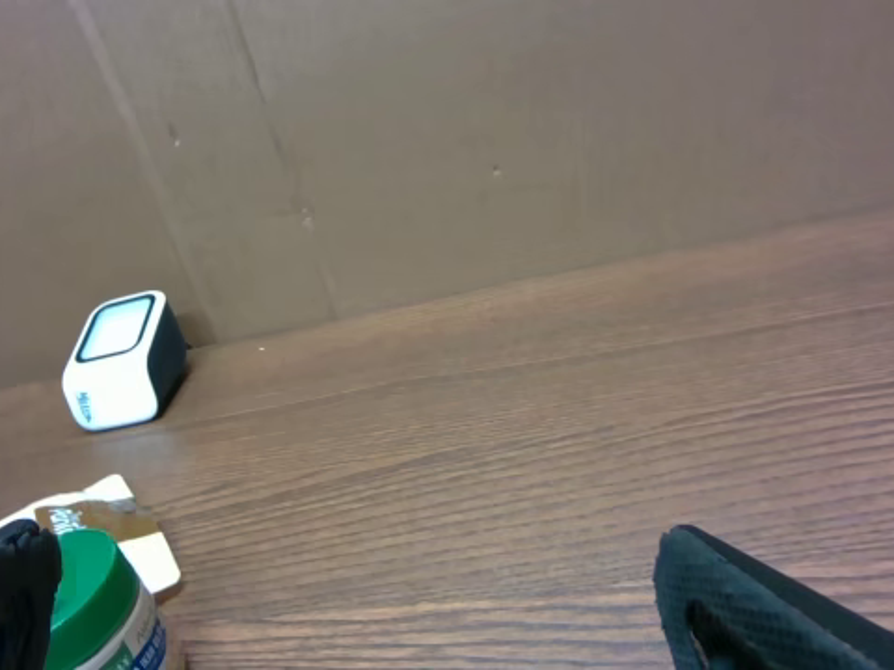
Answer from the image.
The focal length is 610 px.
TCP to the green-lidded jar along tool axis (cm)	11
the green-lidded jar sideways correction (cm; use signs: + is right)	-11
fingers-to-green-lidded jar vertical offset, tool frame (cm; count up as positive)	-15
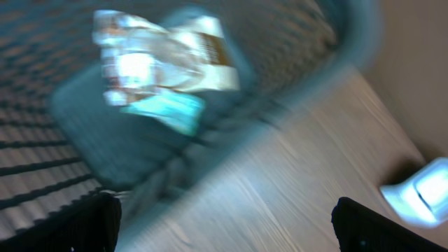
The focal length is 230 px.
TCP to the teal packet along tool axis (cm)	31
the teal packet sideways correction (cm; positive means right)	-9
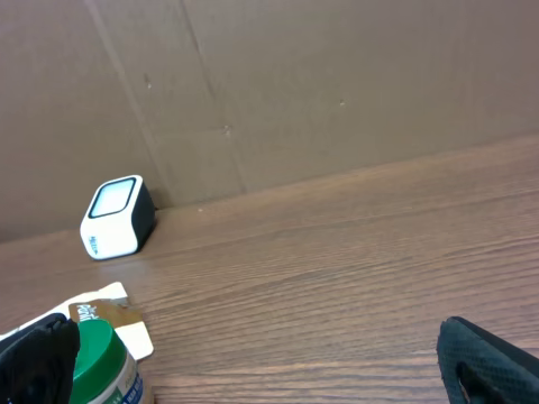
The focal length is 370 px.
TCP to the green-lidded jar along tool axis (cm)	11
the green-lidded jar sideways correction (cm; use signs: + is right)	-11
